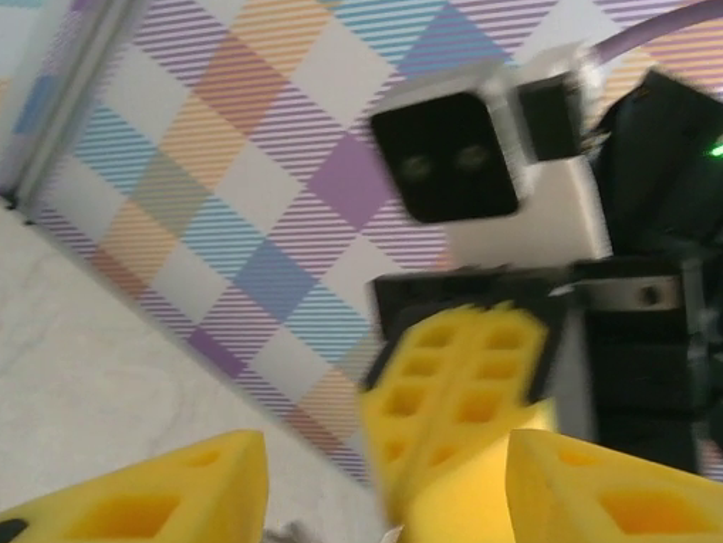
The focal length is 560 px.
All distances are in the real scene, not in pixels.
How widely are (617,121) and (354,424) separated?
649 millimetres

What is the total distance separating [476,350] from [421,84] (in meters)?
0.077

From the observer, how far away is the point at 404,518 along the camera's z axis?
11.3 centimetres

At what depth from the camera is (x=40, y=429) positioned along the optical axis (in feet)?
1.768

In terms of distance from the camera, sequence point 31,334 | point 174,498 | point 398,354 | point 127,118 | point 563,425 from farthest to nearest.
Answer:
point 127,118 → point 31,334 → point 398,354 → point 563,425 → point 174,498

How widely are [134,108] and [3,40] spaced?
0.158 metres

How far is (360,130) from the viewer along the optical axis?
635 mm

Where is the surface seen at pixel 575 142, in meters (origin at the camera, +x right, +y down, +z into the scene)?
(0.060, -0.036, 0.153)

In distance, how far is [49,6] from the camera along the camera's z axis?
569 mm

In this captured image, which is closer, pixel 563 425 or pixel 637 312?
pixel 563 425

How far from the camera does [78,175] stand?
2.443ft

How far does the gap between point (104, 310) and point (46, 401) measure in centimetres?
14.9

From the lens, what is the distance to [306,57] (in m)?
0.617

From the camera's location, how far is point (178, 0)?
626 mm

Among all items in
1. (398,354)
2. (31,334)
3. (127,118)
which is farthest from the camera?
(127,118)

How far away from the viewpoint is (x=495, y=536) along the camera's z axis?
0.118 m

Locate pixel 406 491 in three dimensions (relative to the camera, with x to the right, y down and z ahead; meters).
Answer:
(0.009, 0.045, 0.115)

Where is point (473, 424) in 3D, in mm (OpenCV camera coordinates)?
(25, 34, 123)

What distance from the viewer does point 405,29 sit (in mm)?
581

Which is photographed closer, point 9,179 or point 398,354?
point 398,354

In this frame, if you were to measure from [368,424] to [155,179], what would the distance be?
66.2 cm

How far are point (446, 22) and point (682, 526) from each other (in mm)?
582
